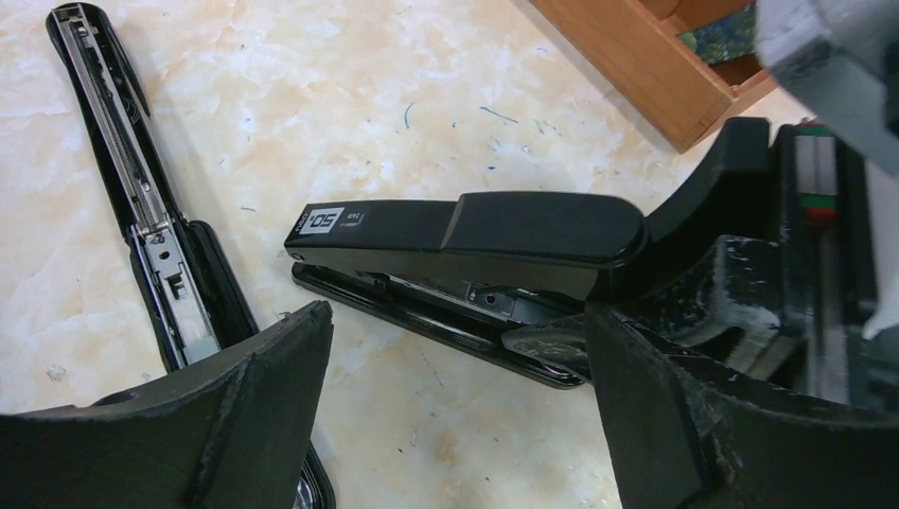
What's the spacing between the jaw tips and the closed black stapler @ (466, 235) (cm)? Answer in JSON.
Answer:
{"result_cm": 2.6}
